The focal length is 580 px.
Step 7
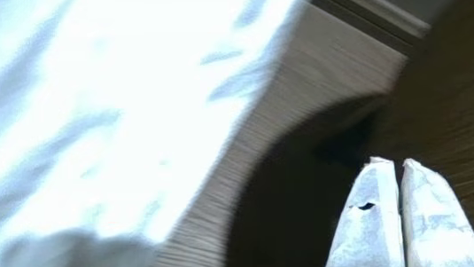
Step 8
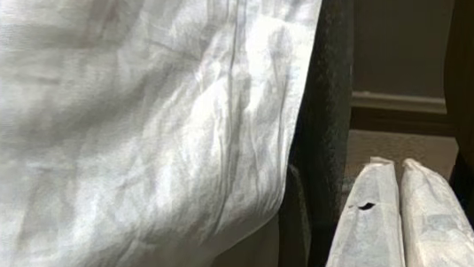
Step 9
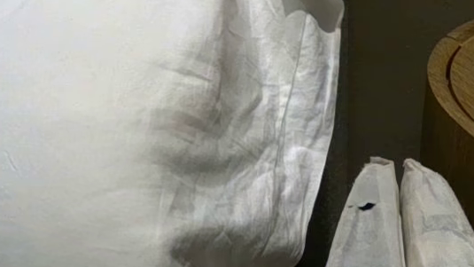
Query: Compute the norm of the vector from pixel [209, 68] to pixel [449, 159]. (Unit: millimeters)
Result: 199
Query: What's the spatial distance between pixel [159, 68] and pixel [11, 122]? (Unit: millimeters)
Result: 90
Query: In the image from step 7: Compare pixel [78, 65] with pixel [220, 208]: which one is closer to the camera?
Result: pixel [78, 65]
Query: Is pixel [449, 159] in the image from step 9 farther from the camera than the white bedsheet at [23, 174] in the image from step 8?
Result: yes
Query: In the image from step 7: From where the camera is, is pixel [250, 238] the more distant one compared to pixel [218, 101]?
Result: yes
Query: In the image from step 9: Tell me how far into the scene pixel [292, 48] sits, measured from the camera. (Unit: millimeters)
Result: 483
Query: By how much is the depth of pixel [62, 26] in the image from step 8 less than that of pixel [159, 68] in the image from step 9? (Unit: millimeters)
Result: 170
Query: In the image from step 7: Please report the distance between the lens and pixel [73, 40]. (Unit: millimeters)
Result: 172
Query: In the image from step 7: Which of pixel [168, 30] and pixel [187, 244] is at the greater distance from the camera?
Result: pixel [187, 244]
